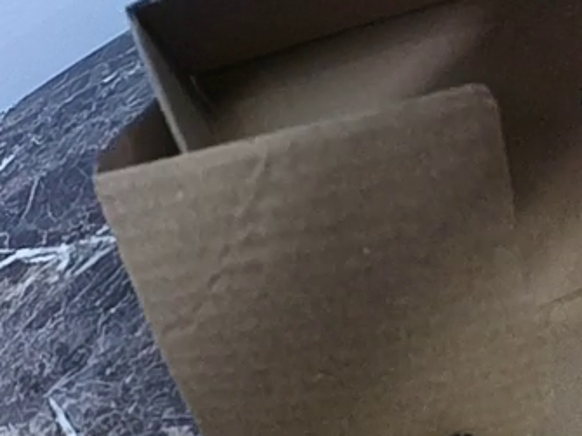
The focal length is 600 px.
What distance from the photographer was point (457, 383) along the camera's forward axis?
0.296 ft

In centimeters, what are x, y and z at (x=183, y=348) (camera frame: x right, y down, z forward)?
(-1.7, 2.1, 9.1)

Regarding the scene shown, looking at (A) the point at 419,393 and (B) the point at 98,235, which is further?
(B) the point at 98,235

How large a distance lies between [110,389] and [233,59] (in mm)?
132

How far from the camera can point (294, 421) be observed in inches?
3.75

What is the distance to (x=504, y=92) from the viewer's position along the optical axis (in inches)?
5.97

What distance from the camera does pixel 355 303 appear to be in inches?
3.38

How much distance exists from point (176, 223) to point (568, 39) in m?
0.122

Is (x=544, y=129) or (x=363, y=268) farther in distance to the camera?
(x=544, y=129)

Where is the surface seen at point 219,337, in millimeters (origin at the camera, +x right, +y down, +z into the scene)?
(-11, 18, 90)

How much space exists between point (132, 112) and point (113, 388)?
0.196 metres

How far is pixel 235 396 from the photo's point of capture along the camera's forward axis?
9.4cm

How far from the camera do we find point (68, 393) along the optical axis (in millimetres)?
207

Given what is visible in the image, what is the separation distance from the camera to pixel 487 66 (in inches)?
5.87

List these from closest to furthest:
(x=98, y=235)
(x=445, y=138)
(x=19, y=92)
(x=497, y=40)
(x=445, y=138), (x=497, y=40), (x=98, y=235), (x=19, y=92)

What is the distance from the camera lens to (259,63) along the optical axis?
142 millimetres

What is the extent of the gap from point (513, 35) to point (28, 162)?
0.987 feet

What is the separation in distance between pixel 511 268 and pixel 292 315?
33mm

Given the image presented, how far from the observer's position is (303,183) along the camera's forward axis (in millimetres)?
80

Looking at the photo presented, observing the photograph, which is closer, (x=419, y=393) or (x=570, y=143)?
(x=419, y=393)

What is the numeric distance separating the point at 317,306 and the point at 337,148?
0.078ft

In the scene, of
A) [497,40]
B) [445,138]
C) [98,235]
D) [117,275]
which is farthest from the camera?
[98,235]

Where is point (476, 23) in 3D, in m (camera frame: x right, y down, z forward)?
(0.049, -0.050, 0.145)
